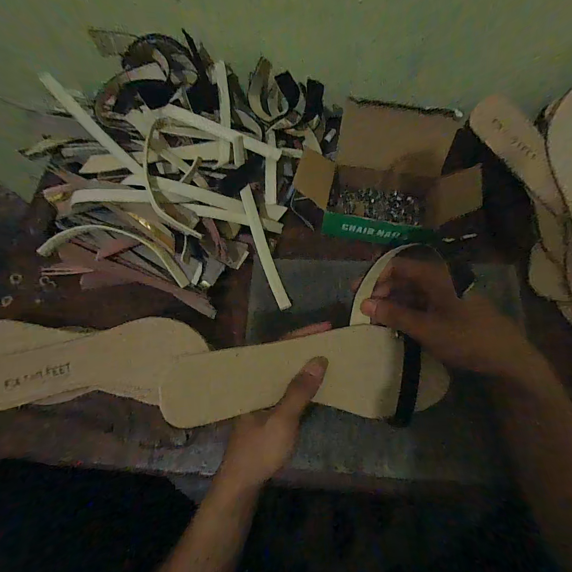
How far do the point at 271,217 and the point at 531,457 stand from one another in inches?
13.39

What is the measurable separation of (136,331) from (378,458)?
11.29 inches

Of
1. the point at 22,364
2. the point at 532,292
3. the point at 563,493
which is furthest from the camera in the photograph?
the point at 532,292

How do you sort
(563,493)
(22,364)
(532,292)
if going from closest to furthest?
(563,493), (22,364), (532,292)

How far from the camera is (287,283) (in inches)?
13.51

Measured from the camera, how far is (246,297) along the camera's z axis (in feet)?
1.114

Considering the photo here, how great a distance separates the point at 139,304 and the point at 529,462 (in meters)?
0.430

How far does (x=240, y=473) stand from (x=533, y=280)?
1.196 ft

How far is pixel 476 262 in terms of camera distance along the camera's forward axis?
35.3 cm

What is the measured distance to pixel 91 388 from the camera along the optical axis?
32.5 centimetres

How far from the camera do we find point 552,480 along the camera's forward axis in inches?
9.83

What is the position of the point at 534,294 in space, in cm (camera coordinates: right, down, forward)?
(27.6, 1.0, 34.0)

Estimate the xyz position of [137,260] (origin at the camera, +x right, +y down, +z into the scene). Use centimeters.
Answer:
(-16.6, -2.8, 34.3)

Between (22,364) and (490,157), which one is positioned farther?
(490,157)

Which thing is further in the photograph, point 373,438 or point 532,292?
point 532,292

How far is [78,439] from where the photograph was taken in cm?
30.8

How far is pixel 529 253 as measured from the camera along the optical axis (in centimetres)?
34.9

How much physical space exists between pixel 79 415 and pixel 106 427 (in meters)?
0.029

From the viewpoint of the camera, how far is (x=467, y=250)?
0.359 metres

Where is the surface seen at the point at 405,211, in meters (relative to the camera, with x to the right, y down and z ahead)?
(0.142, -0.088, 0.363)

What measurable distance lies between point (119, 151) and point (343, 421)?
367 mm

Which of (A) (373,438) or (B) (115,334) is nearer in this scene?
(A) (373,438)

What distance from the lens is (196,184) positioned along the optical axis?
0.335 meters
